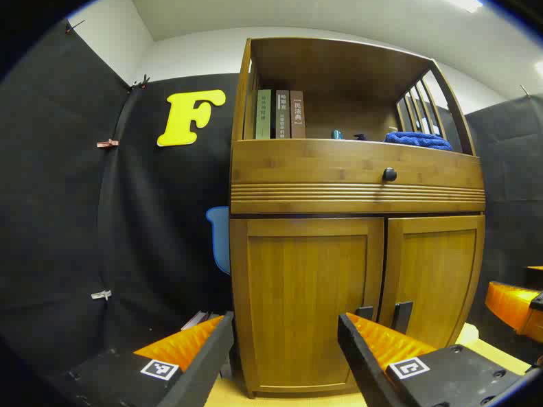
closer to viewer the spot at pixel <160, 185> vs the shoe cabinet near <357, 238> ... the shoe cabinet near <357, 238>
